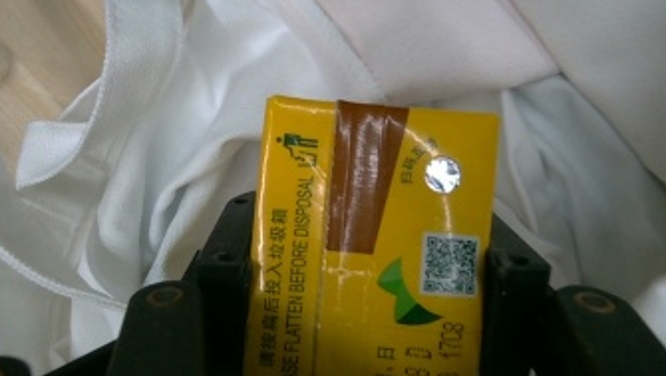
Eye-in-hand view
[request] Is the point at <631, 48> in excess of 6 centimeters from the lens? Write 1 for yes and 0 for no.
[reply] 1
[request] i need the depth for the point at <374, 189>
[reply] Maybe 7.7 centimeters.
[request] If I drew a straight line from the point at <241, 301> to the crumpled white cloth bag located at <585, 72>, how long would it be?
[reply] Approximately 15.5 centimeters.
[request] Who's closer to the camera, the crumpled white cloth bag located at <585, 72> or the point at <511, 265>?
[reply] Should be the point at <511, 265>.
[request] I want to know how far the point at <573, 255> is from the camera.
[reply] Roughly 19.3 centimeters.
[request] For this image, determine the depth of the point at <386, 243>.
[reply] Somewhere near 7.6 centimeters.
